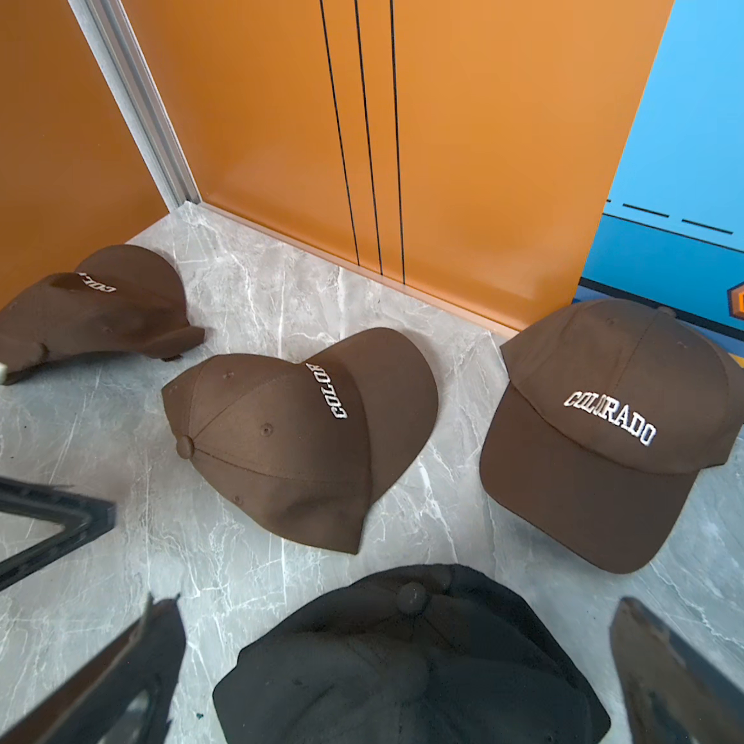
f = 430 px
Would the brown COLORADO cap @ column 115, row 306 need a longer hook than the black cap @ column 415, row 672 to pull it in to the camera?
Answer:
Yes.
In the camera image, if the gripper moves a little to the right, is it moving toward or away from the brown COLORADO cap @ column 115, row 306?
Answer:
Away from.
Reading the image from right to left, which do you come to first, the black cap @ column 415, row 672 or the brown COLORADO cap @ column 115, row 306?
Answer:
The black cap.
